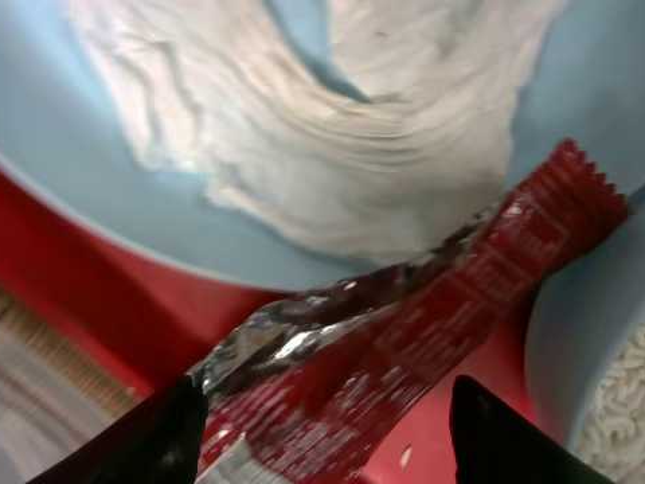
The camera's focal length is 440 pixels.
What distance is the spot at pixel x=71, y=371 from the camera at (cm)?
Estimated at 12.6 cm.

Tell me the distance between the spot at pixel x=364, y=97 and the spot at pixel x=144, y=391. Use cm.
Roughly 9.6 cm in a straight line.

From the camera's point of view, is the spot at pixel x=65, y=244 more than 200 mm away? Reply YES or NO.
NO

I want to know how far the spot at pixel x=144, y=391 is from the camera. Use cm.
Somewhere near 11.9 cm.

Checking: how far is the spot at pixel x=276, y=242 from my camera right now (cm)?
Maybe 10.2 cm.

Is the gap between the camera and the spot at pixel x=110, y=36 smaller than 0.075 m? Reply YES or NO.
NO

